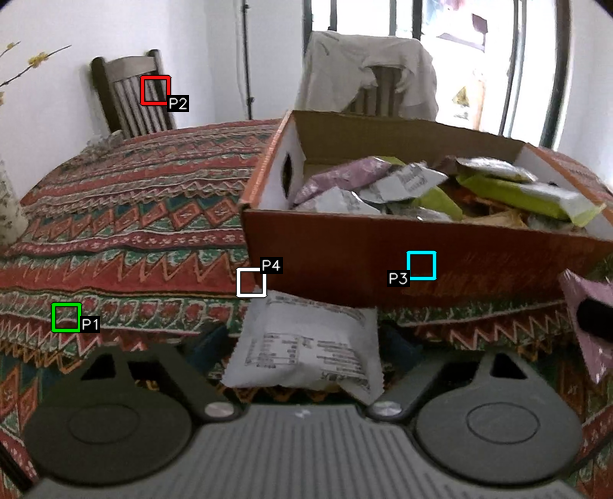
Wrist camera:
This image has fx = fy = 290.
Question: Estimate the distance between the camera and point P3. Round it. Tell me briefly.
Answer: About 15 cm from the camera.

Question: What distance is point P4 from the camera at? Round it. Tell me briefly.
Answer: Approximately 20 cm.

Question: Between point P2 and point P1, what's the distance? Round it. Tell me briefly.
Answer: Approximately 98 cm.

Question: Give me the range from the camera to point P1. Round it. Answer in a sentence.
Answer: I'd estimate 16 cm.

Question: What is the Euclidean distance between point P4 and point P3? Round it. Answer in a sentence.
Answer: It's about 11 cm.

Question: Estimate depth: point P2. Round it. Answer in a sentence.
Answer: The camera is 81 cm from point P2.

